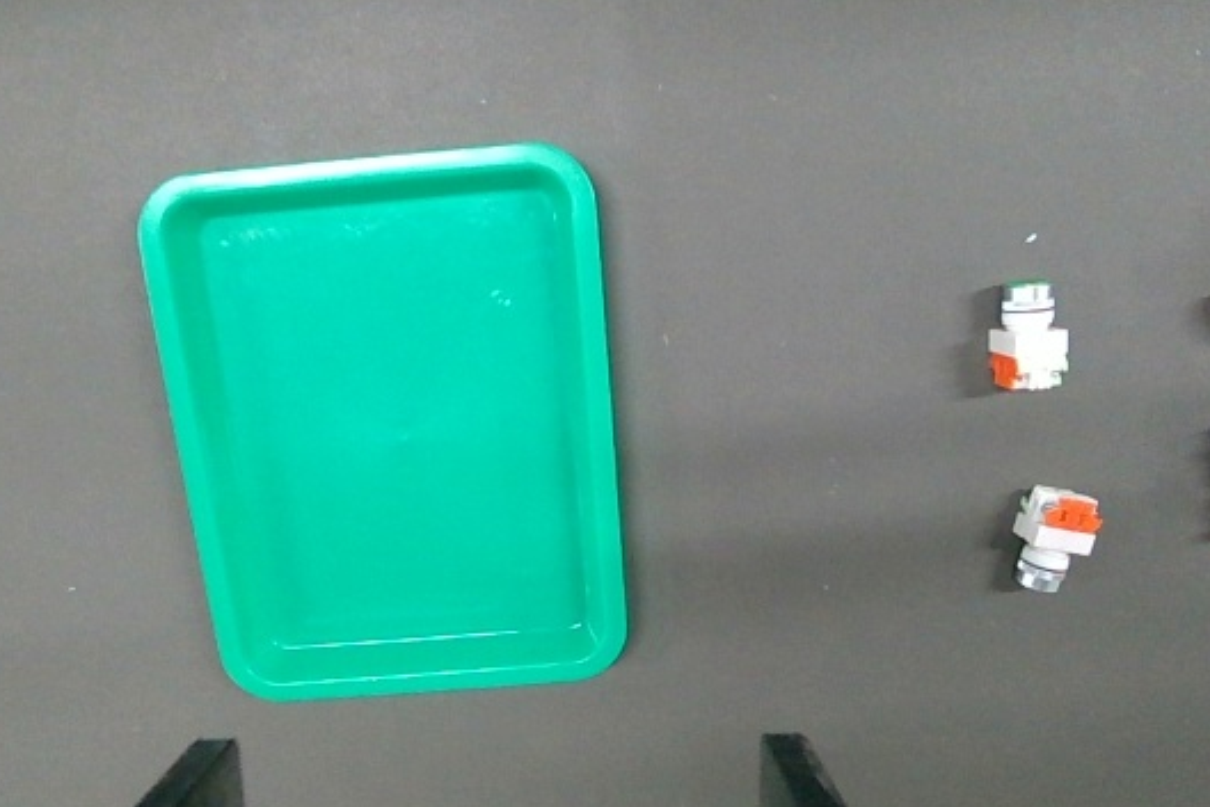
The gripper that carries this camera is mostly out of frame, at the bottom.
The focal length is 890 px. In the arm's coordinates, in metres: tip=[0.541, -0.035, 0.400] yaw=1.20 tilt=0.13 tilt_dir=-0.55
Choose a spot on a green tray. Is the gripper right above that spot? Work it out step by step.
Green tray: pixel (383, 348)
Going straight down, the gripper lands at: (558, 420)
Error right in the image ≈ -0.107 m
Error up in the image ≈ 0.047 m
Image right, in the arm's axes = (cos(yaw), sin(yaw)) = (cos(1.20), sin(1.20)) = (0.362, 0.932)
Image up, in the arm's axes = (-sin(yaw), cos(yaw)) = (-0.932, 0.362)
Move = error right × image right + error up × image up = -0.107 × (0.362, 0.932) + 0.047 × (-0.932, 0.362) = (-0.083, -0.083) m
Goal = tip + move = (0.541, -0.035) + (-0.083, -0.083) = (0.458, -0.118) m
Distance to move = √((-0.083)² + (-0.083)²) = 0.117 m
Lined up (within 0.02 m)? 0.117 ≥ 0.02, so no
